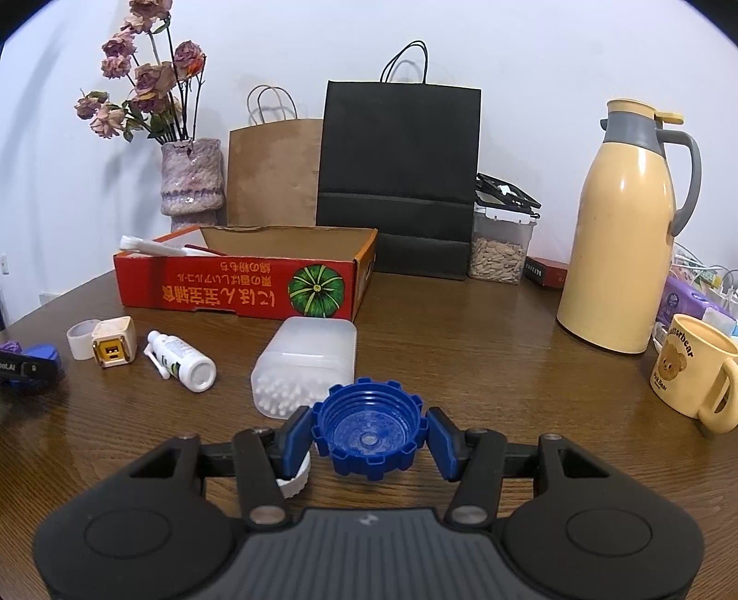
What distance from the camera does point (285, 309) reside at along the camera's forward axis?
0.354 m

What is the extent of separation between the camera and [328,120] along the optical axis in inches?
18.63

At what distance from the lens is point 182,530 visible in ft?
0.151

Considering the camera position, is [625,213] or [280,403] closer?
[280,403]

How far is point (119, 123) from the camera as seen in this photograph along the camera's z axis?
41.6cm

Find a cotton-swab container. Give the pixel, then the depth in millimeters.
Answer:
(307, 364), 207 millimeters

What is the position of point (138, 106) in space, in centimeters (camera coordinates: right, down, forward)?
(-40.3, -39.2, 39.1)

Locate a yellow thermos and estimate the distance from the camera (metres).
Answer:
(631, 231), 0.282 metres

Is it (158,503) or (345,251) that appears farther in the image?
(345,251)

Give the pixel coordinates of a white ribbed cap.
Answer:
(295, 481)

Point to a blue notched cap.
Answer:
(368, 431)

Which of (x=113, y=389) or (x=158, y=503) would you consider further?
(x=113, y=389)

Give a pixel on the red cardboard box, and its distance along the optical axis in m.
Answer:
(239,289), 0.347 m

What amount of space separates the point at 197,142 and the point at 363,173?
0.320 m

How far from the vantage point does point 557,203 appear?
0.573 metres

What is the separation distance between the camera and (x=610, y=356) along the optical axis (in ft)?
1.068

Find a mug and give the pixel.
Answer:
[696, 374]

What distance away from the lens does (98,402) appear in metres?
0.206

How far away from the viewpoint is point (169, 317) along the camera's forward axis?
0.353 meters

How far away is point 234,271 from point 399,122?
348 millimetres

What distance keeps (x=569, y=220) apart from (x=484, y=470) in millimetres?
684

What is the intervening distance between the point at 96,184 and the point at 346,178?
0.753 metres

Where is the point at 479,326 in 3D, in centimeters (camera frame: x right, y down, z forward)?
(12.3, -0.8, 37.8)
